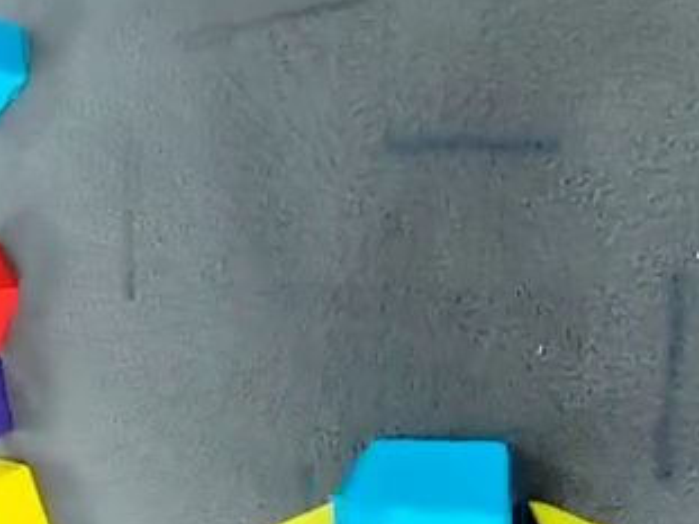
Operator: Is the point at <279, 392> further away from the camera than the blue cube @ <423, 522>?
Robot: Yes
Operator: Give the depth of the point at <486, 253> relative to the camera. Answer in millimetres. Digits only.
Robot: 91
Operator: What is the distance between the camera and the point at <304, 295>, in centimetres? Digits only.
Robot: 10.3
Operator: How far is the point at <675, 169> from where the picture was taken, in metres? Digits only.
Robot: 0.079
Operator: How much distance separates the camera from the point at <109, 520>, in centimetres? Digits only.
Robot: 12.8
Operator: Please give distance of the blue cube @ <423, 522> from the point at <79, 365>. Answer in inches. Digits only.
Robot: 4.5
